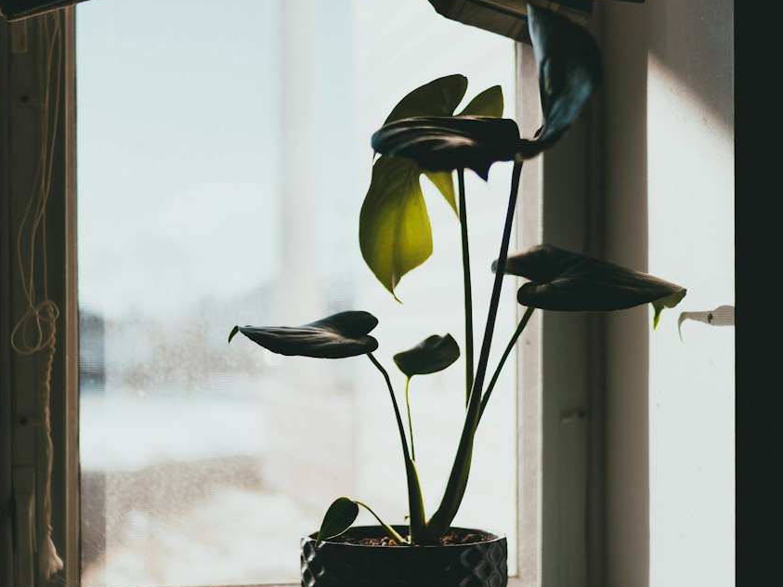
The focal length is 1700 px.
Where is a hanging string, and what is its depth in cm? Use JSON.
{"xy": [35, 266], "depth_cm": 138.1}
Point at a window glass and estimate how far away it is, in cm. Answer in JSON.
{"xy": [260, 243], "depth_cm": 142.3}
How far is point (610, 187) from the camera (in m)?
1.474
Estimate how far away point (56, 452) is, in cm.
138.6
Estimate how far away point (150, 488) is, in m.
1.408
